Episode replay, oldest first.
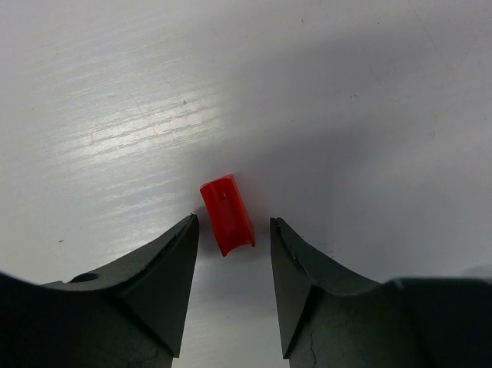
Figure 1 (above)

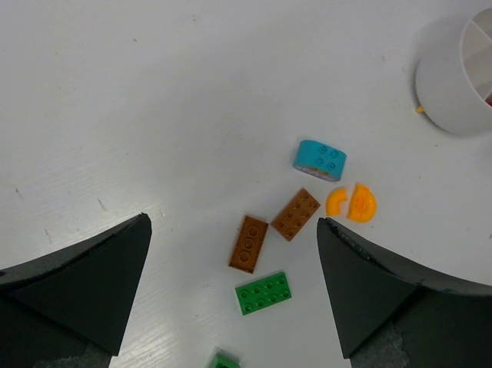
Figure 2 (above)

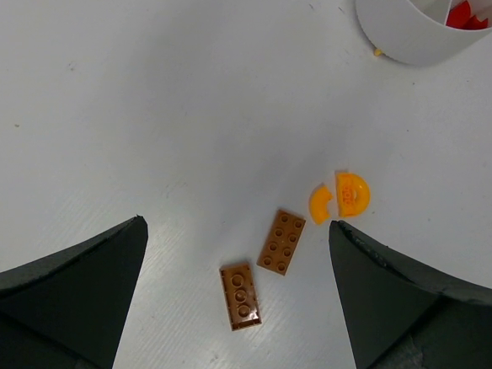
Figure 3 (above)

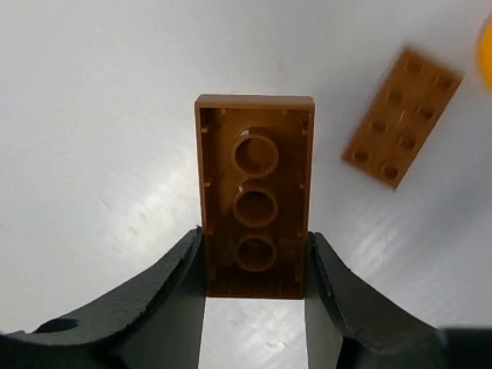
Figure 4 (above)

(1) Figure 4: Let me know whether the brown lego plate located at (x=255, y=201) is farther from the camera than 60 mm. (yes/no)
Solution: yes
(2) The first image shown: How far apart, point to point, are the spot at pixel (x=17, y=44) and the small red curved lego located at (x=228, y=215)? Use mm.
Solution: Best guess: 121 mm.
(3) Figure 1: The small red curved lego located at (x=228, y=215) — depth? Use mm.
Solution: I'd say 144 mm.
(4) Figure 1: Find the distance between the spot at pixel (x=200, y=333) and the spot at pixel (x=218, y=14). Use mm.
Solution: ~163 mm
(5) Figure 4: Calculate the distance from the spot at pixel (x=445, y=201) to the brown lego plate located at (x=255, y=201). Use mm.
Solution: Looks like 136 mm.
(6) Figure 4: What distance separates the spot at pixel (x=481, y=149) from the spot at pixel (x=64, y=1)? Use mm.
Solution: Estimated: 227 mm.
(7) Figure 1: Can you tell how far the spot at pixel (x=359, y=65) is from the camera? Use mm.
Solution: Looks like 134 mm.
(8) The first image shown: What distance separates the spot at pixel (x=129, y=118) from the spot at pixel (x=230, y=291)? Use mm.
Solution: Roughly 103 mm.
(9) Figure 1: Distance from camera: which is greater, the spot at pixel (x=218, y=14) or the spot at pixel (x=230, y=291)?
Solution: The spot at pixel (x=230, y=291) is the more distant one.
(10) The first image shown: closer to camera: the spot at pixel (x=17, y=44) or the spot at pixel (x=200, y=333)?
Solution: The spot at pixel (x=17, y=44), by the look of it.
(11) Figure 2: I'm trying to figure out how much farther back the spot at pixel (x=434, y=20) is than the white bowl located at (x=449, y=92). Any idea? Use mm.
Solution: Close to 91 mm.
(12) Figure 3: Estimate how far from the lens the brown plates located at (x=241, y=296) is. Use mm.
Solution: I'd say 344 mm.
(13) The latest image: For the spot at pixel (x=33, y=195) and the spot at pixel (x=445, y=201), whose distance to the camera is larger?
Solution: The spot at pixel (x=33, y=195) is further away.
